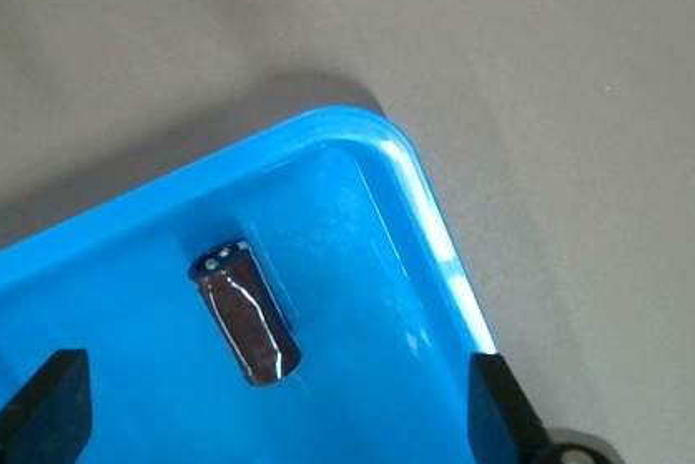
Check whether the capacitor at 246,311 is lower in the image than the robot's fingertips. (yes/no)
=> No.
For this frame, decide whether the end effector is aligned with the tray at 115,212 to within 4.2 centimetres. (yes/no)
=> No
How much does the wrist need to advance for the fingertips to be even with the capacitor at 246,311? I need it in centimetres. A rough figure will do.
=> Approx. 11 centimetres.
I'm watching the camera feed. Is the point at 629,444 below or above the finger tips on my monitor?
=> In the photo, the point at 629,444 is below the finger tips.
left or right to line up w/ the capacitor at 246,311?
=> Confirmed: left.
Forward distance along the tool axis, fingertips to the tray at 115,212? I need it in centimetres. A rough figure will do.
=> Estimated 10 centimetres.
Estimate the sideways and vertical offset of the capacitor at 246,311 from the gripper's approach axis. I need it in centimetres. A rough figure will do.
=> Move the gripper 2 centimetres left and 2 centimetres down.
